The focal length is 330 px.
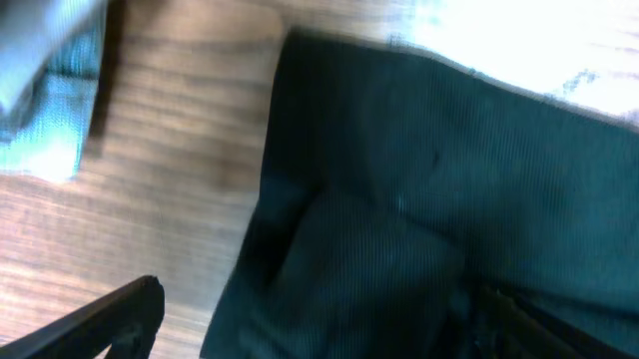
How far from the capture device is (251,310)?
0.396 feet

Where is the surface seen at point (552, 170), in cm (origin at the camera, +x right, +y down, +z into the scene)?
(7.6, -0.3, 10.5)

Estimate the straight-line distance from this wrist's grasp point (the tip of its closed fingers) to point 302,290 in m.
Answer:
0.018

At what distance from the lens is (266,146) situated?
4.65 inches

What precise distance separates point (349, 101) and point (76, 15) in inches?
2.98

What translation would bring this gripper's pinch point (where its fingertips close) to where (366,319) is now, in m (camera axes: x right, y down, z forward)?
(0.016, 0.012, 0.012)

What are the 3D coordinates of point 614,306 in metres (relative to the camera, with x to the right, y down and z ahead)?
(0.100, 0.043, 0.109)

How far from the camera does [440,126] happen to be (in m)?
0.108

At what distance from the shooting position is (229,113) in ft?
0.386

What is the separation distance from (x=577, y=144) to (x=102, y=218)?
180mm

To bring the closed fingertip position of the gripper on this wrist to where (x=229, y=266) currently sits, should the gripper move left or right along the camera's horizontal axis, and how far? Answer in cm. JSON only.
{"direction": "left", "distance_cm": 3.7}

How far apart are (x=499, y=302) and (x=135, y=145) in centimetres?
13.2

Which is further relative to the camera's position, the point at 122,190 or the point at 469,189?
the point at 122,190

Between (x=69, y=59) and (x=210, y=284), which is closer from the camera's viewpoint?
(x=69, y=59)

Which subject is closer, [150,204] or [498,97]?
[498,97]

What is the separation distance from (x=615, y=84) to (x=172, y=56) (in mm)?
148

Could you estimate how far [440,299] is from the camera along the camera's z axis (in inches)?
4.26

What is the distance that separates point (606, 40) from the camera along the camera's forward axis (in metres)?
0.100

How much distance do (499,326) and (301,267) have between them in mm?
62

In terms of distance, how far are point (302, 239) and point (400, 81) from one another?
2.52 inches

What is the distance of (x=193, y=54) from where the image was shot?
114 millimetres

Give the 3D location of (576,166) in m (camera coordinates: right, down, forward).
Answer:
(0.084, -0.005, 0.105)

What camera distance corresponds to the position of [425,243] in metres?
0.110

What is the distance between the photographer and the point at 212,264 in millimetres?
134

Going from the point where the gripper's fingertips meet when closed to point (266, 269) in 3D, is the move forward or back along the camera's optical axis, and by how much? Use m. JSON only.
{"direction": "forward", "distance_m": 0.027}
